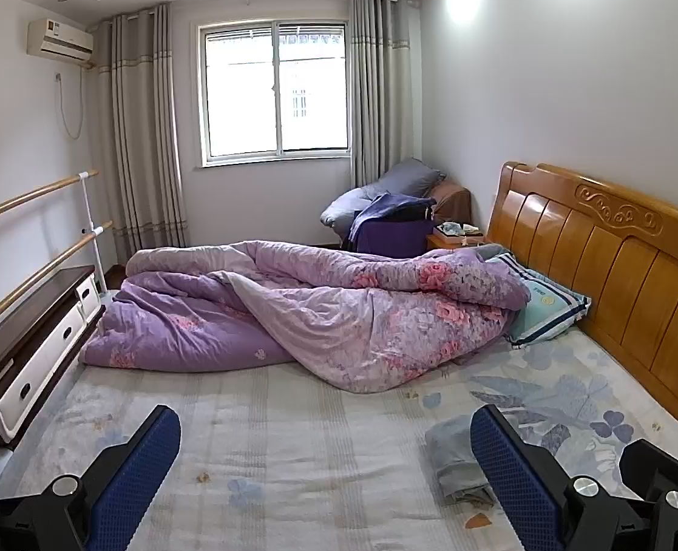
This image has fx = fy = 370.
What's the as-the-crow-flies distance from point x=153, y=321 to point x=45, y=92, in metres?

roughly 2.20 meters

What's the as-the-crow-flies distance from the bed at x=301, y=520 to point x=170, y=272, in metres?

roughly 1.05 meters

What's the as-the-crow-flies distance from point x=247, y=11 to point x=584, y=297, in metres?

roughly 3.02 meters

What's the as-the-crow-flies distance from point x=494, y=162 to point x=158, y=147, in metres?

roughly 2.47 meters

Need to know the nearer one: point x=494, y=162 or the bed at x=301, y=520.

the bed at x=301, y=520

Please report the distance between the lens and point x=45, y=92. In metres, please.

roughly 1.77 meters

Estimate the camera's range to point x=584, y=297. In metres, please.

roughly 1.07 meters

checking depth order, point x=247, y=11 or point x=153, y=321 nearer the camera?

point x=153, y=321

